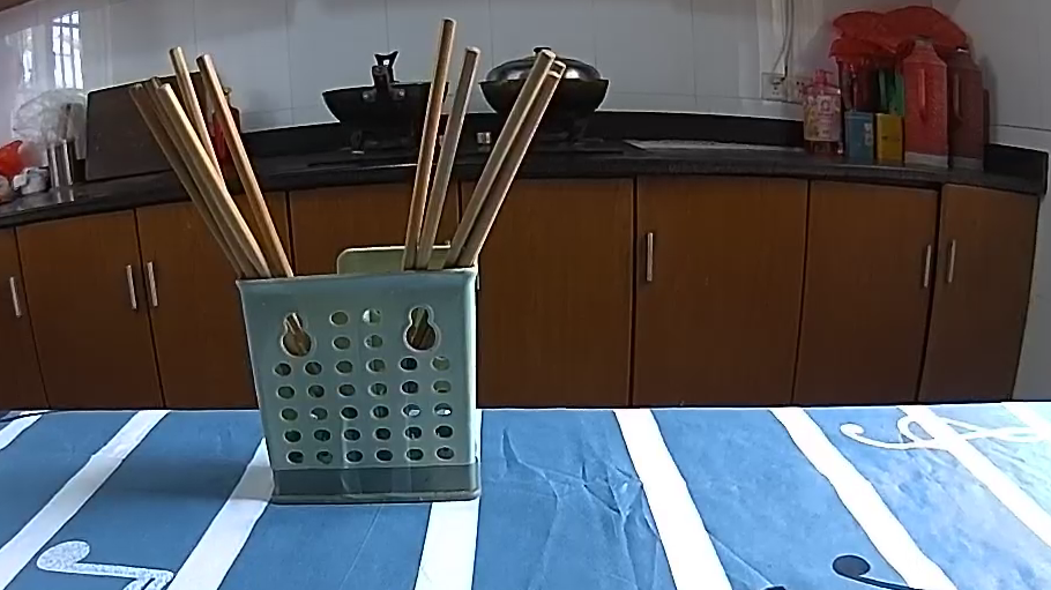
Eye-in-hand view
the perforated utensil holder at (365, 357) width estimate ... 125 millimetres
